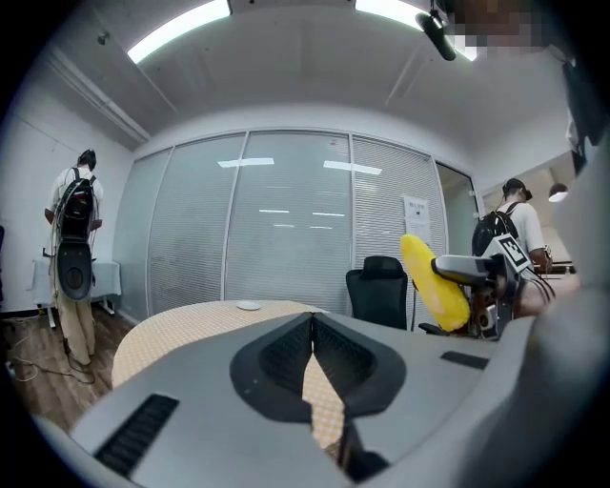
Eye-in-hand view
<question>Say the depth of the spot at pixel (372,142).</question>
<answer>roughly 51.5 inches</answer>
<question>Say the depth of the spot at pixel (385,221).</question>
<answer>roughly 47.5 inches</answer>
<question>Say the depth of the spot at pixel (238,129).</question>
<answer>roughly 49.9 inches</answer>
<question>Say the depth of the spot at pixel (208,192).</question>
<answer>roughly 47.2 inches</answer>
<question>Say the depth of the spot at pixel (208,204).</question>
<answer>roughly 46.7 inches</answer>
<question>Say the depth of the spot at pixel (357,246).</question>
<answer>roughly 46.2 inches</answer>
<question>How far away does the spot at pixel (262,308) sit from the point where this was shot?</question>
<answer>roughly 33.1 inches</answer>
